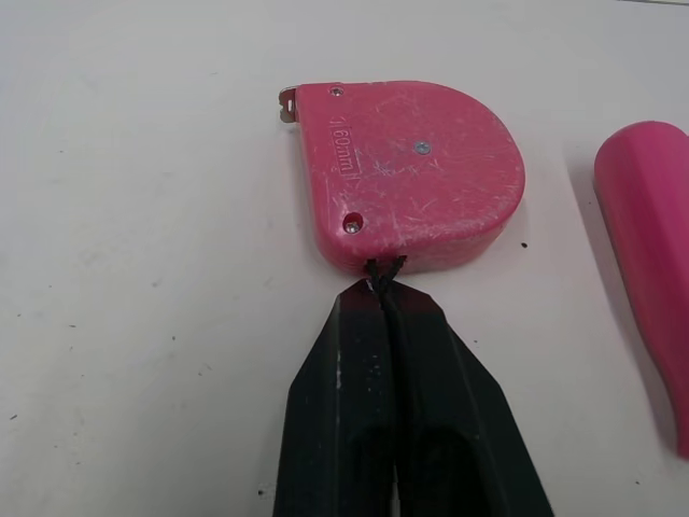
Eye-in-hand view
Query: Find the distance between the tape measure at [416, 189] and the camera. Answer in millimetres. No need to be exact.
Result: 99 mm.
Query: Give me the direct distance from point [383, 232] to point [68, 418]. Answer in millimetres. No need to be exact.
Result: 77 mm.
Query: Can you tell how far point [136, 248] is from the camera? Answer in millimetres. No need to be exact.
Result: 109 mm.
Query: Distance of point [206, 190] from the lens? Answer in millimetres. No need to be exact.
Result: 120 mm.
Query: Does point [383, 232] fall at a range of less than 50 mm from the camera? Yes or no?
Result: No.
